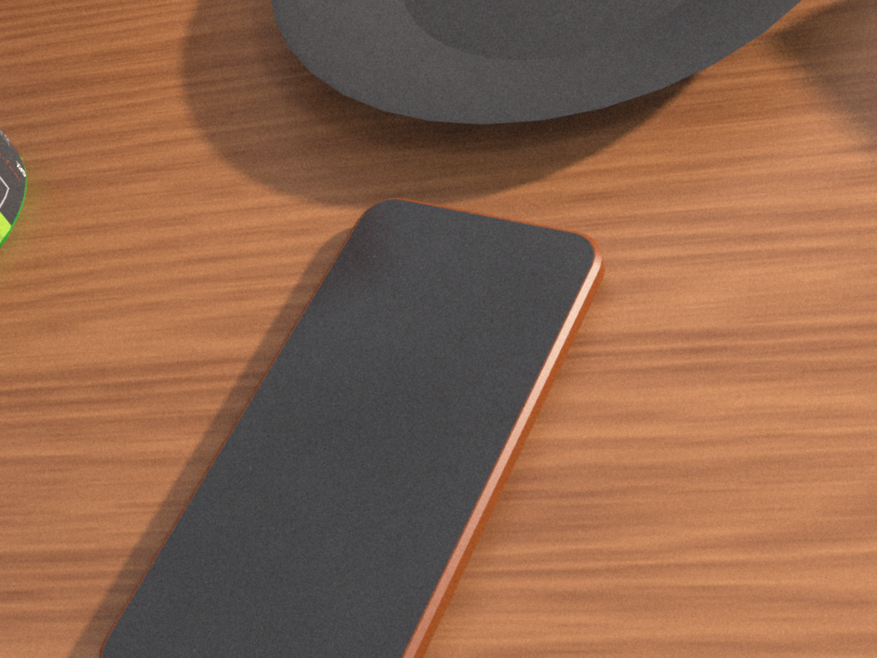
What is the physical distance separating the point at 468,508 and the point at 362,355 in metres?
0.059

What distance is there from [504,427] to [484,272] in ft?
0.170

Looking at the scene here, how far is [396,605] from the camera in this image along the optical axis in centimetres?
30.0

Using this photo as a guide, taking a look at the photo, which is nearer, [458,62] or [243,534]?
[243,534]

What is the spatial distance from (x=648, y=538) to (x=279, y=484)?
9.5 cm

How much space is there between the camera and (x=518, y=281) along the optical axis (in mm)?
348

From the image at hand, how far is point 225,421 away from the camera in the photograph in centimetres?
35.6

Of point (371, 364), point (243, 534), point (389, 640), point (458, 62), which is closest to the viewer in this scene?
point (389, 640)

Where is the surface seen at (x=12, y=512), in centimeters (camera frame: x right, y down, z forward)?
(-11.9, 5.1, 35.7)

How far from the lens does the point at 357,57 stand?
16.21 inches

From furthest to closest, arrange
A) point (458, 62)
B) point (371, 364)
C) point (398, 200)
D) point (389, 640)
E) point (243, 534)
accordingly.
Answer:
point (458, 62)
point (398, 200)
point (371, 364)
point (243, 534)
point (389, 640)

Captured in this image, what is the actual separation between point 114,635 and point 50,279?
0.138 m

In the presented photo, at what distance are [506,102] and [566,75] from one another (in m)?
0.022

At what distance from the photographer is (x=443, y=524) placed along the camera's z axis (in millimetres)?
309

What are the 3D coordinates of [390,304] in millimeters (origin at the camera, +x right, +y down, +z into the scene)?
(-13, -7, 355)

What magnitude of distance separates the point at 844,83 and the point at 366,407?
168mm

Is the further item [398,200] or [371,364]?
[398,200]

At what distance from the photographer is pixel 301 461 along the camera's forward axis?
1.086 feet

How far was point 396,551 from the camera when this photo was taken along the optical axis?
0.308 m

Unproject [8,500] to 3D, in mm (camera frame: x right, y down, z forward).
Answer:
(-121, 48, 360)

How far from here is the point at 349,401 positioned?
339mm

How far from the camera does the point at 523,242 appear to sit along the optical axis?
35.6cm

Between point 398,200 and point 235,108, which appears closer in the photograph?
point 398,200
